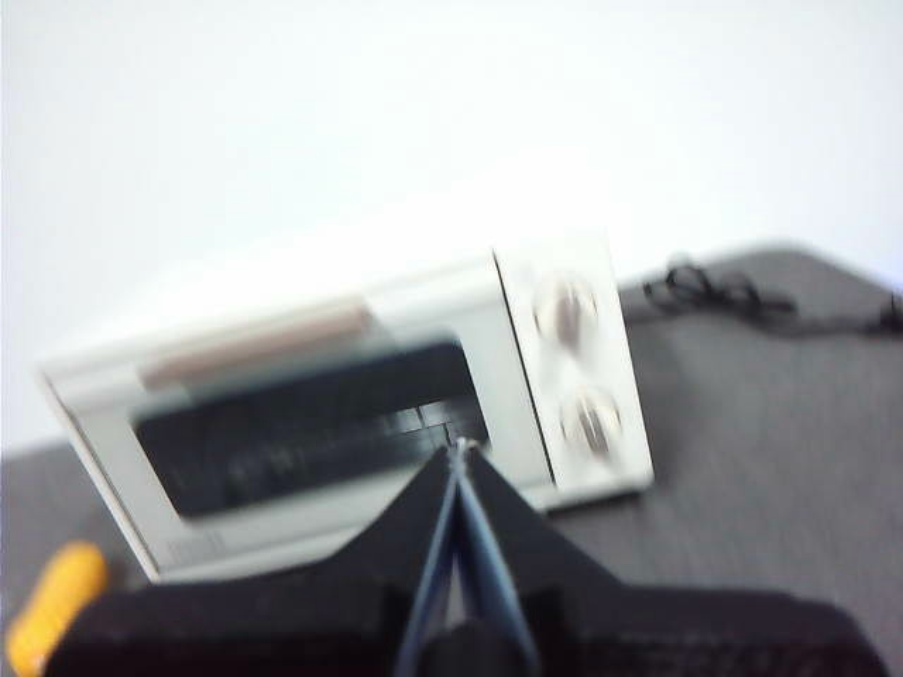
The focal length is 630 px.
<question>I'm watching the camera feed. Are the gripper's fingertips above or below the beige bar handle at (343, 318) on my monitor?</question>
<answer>below</answer>
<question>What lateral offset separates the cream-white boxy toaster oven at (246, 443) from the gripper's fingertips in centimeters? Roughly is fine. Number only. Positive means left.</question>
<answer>14</answer>
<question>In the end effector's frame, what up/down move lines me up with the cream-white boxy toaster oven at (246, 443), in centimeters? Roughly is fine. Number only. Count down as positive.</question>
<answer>15</answer>
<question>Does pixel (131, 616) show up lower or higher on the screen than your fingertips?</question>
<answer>lower</answer>
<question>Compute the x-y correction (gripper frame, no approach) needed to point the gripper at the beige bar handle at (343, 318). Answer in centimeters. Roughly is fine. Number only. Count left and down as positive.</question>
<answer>[7, 5]</answer>
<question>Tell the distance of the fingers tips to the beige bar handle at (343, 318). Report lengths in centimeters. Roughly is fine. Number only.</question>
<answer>25</answer>
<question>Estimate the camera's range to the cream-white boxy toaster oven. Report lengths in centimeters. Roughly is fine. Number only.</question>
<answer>43</answer>
